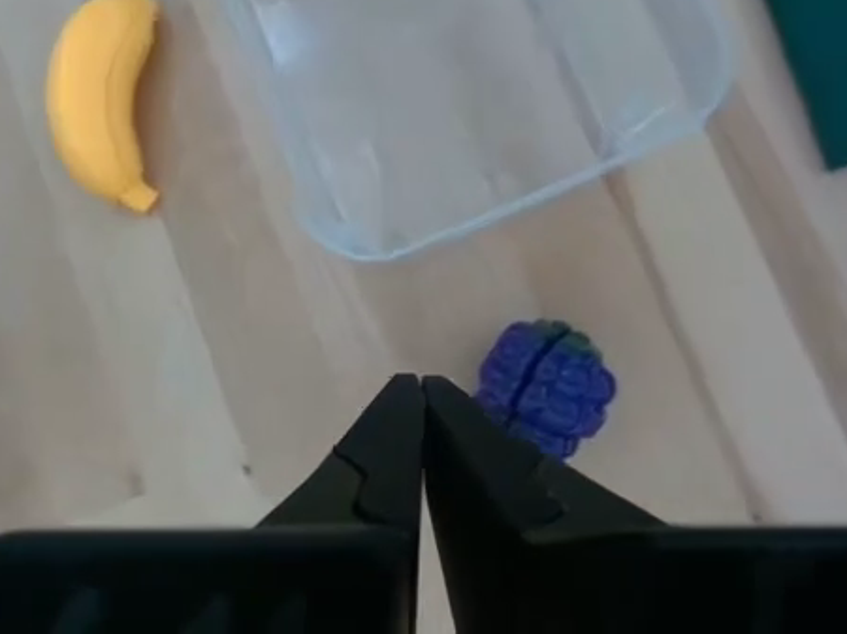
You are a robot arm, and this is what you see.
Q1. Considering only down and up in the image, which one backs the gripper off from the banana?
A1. Down.

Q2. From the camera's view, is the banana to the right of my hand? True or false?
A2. False.

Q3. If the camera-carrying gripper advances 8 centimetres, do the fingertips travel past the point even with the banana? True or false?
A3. False.

